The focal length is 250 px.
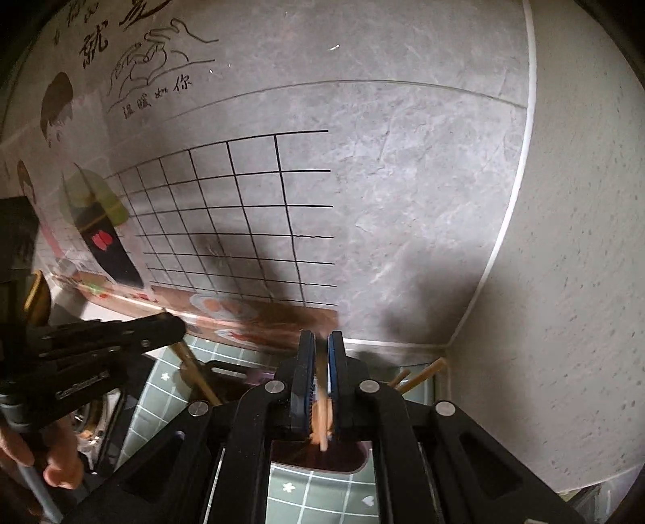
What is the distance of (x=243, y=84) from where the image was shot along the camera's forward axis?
12.9 cm

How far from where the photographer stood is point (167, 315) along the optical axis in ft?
0.52

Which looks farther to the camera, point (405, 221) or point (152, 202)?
point (152, 202)

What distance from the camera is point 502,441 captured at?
0.11 meters

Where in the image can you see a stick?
(195, 372)

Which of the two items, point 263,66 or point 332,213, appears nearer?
point 263,66

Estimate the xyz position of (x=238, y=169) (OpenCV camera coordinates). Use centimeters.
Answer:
(-6.7, -8.5, 18.0)

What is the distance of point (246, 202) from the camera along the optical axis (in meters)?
0.20

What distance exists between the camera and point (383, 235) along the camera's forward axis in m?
0.20

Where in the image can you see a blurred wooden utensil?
[321, 419]

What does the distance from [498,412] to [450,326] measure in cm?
13.7

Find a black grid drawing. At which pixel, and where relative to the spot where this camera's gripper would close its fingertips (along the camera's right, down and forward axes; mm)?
(241,217), offset (-74, -88, 85)

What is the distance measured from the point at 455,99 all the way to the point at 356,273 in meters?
0.17

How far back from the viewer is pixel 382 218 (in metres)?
0.19

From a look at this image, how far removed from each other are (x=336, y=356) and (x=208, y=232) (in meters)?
0.20

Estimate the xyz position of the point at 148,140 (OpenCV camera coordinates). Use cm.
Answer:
(-16.2, -12.5, 16.5)

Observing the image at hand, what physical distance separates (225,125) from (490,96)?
0.621 feet

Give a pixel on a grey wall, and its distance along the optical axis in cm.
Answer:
[403, 181], 16.3 cm

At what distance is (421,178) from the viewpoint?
0.16 metres

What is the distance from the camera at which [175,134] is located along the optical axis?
16.0 centimetres

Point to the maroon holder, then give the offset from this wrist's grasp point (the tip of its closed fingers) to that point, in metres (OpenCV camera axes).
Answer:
[322,460], offset (0.000, 0.129, 0.048)
